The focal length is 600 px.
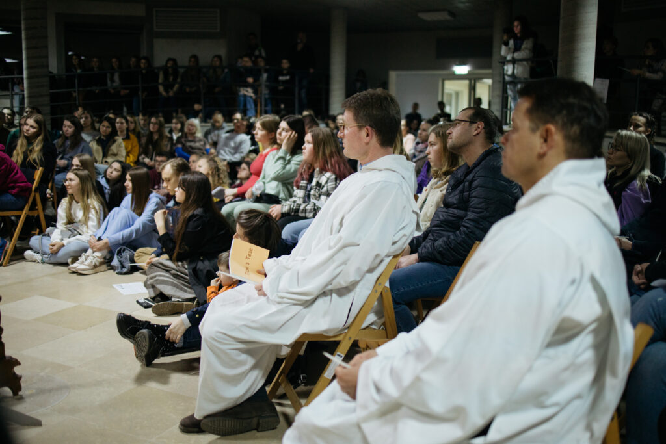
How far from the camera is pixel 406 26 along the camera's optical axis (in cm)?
1500

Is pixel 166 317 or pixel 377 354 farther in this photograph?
pixel 166 317

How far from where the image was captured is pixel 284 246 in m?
3.77

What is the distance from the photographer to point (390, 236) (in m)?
2.36

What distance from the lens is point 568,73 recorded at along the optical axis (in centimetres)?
643

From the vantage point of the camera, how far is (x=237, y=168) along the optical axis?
26.4 ft

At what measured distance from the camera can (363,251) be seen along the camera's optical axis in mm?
2305

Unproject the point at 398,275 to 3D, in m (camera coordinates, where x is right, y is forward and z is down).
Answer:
(0.32, 2.91, 0.26)

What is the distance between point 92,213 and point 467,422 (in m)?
5.17

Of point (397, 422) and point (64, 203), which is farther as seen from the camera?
point (64, 203)

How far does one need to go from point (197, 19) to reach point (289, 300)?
466 inches

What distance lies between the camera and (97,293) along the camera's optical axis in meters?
4.68

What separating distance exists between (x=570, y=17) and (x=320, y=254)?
525 centimetres

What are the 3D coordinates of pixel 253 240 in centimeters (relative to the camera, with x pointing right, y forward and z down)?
(-44, 330, 10)

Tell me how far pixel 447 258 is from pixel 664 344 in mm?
1062

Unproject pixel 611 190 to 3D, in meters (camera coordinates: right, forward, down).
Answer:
(1.78, 3.82, -0.20)

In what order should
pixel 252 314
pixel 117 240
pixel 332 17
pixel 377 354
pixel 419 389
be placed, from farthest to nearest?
pixel 332 17 > pixel 117 240 > pixel 252 314 > pixel 377 354 > pixel 419 389

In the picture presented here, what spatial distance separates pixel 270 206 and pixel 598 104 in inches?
151

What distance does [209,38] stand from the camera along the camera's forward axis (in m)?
13.0

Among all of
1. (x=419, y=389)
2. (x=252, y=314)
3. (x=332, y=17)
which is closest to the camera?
(x=419, y=389)

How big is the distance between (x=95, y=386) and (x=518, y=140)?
8.26 feet

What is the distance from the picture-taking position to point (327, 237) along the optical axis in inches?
95.4

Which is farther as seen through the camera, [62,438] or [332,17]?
[332,17]
